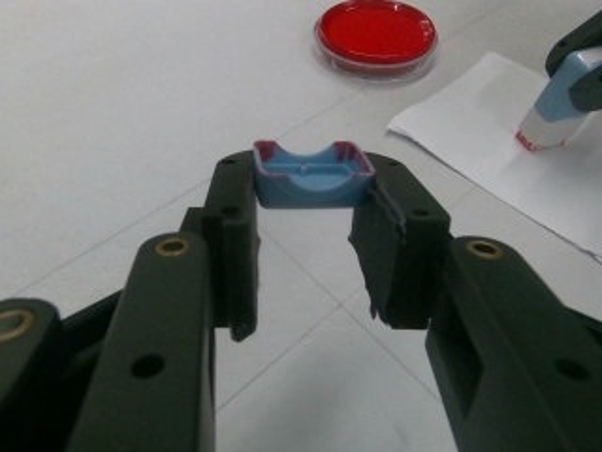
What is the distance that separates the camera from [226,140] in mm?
220

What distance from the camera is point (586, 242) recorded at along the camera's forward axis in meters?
0.189

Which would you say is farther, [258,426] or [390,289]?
[258,426]

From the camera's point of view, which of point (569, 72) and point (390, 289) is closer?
point (390, 289)

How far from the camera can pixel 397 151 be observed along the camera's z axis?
0.220m

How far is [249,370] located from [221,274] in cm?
7.6

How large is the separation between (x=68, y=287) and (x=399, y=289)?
0.139 m

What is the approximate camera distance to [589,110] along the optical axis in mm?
194

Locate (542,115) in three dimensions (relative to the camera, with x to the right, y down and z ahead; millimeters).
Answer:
(120, -55, 210)

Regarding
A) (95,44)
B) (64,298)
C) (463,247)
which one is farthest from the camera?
(95,44)

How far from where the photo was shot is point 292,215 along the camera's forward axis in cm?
19.1

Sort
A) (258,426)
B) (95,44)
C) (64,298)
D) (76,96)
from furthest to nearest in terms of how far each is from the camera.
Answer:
1. (95,44)
2. (76,96)
3. (64,298)
4. (258,426)

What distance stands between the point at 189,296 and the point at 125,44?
272 millimetres

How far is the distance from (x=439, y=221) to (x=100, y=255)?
14.6cm

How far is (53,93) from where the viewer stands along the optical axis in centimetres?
23.9

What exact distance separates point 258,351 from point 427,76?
0.666 feet

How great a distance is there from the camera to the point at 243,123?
0.229m

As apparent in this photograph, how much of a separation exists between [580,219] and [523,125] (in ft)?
0.190

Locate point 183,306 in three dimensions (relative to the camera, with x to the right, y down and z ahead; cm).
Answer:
(-1.8, 1.3, 6.3)

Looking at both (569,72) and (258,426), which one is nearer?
(258,426)

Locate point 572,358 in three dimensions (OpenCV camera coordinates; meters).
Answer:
(0.037, 0.018, 0.058)

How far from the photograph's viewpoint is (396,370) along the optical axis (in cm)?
15.0

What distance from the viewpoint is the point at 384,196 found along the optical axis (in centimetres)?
9.5
